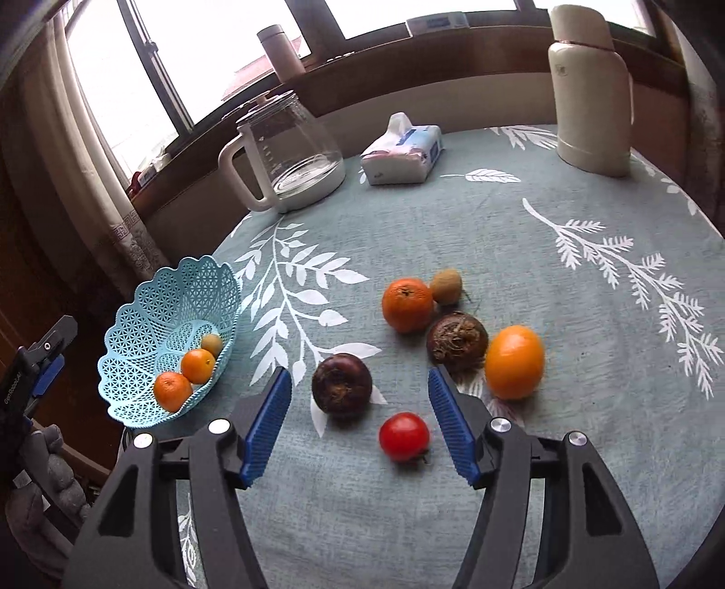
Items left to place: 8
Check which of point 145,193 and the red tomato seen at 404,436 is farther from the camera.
Point 145,193
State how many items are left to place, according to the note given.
8 items
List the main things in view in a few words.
Basket, fruit, tomato, glass jug, tissues, flask
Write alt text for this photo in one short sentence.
A robotic gripper reaches over a table with scattered produce and a light blue basket.
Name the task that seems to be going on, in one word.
Sorting
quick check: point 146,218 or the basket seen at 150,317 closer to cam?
The basket seen at 150,317
